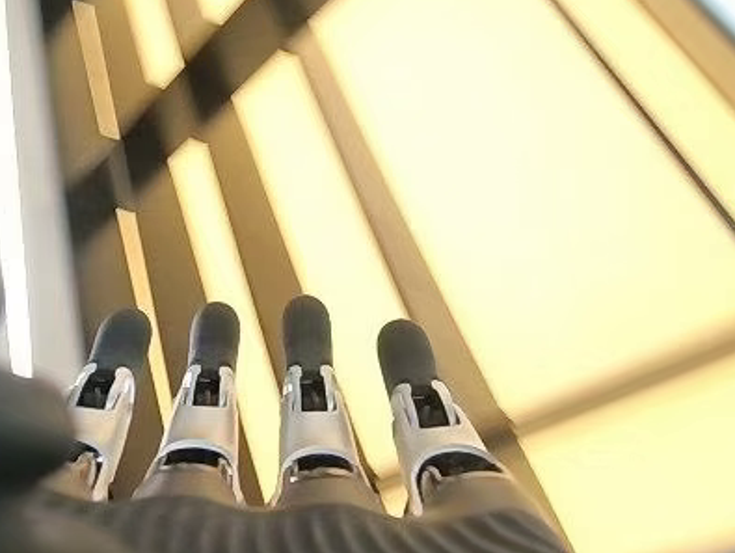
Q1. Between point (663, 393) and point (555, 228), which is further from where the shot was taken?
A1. Ranking point (555, 228) and point (663, 393) by depth, the farther comes out as point (555, 228).

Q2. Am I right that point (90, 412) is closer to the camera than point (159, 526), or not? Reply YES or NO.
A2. NO

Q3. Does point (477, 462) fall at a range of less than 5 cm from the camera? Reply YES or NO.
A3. NO

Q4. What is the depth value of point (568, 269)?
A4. The range from the camera to point (568, 269) is 48.0 cm.

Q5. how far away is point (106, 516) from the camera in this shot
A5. The camera is separated from point (106, 516) by 5.9 cm.

